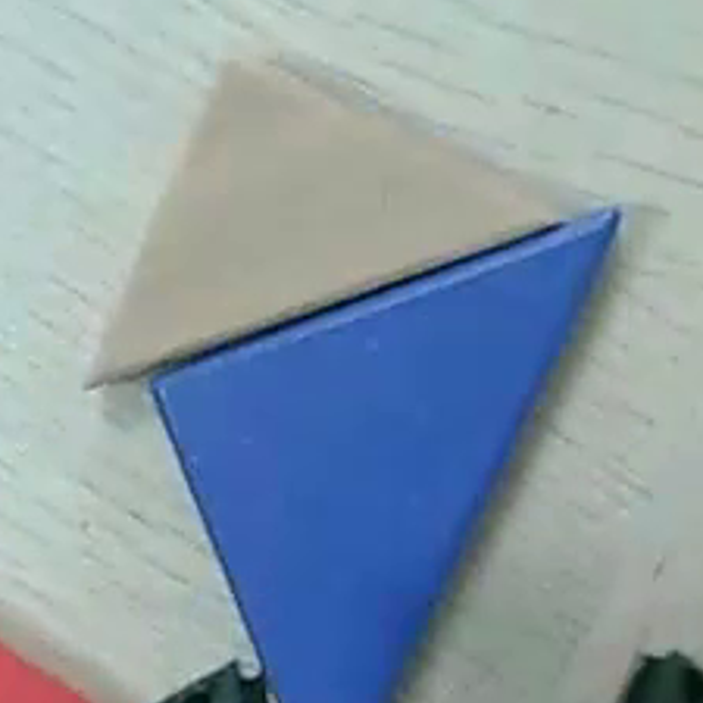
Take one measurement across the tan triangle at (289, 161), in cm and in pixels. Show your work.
Real size: about 2.5 cm
Endpoints: (252, 60), (341, 300)
Apparent size = sqrt((341 - 252)^2 + (300 - 60)^2) = 256 px
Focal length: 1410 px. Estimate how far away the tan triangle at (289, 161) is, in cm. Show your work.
Distance from the camera = focal length * real size / apparent size = 1410 * 2.5 / 256 = 13.8 cm
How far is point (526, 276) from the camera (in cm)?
13.8
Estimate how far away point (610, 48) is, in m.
0.139
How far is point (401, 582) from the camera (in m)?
0.145
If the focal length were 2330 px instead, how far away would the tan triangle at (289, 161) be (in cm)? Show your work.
Distance from the camera = focal length * real size / apparent size = 2330 * 2.5 / 256 = 22.8 cm
